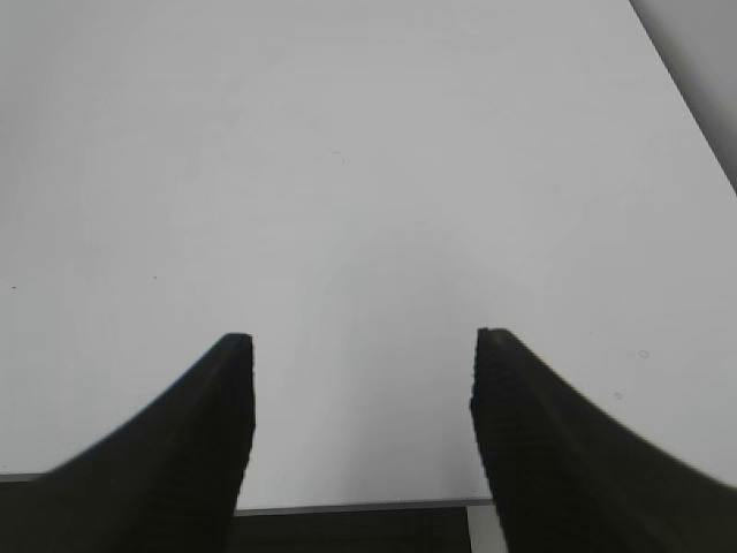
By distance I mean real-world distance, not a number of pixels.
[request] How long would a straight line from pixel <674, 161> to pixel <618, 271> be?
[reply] ~5.3 inches.
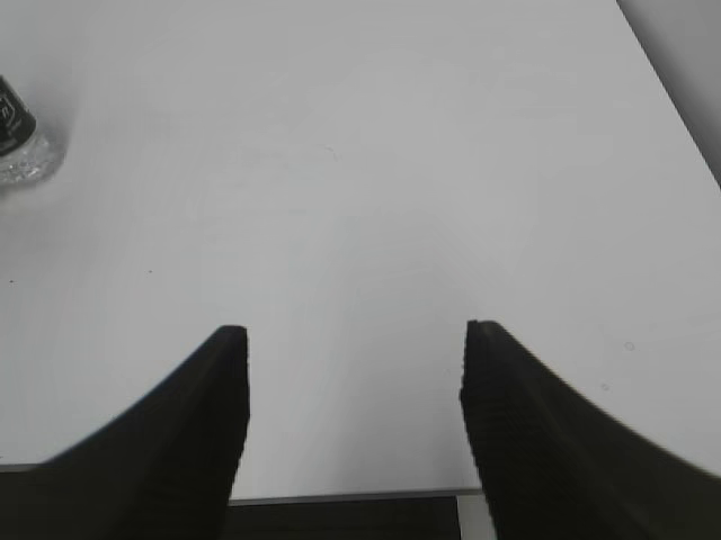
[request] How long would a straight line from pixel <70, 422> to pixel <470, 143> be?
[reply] ~14.7 inches.
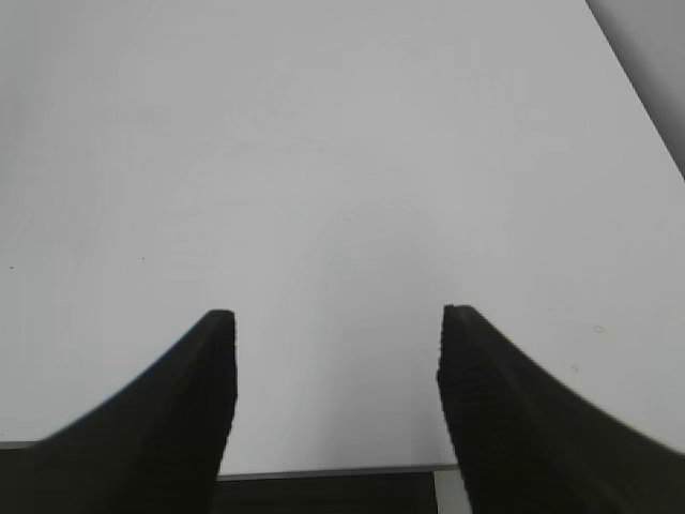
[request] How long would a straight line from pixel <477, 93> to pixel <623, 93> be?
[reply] ~5.7 inches.
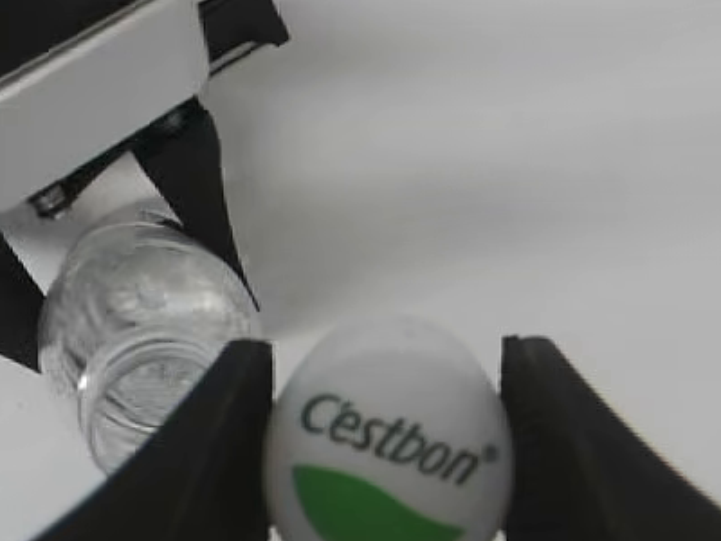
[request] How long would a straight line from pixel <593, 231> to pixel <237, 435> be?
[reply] ~11.7 inches.
